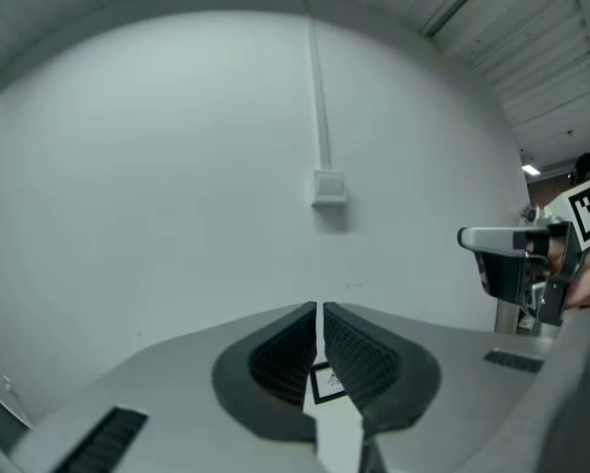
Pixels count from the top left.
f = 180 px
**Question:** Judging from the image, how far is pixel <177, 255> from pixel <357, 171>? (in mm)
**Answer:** 532 millimetres

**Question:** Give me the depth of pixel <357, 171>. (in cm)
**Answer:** 49.4 centimetres

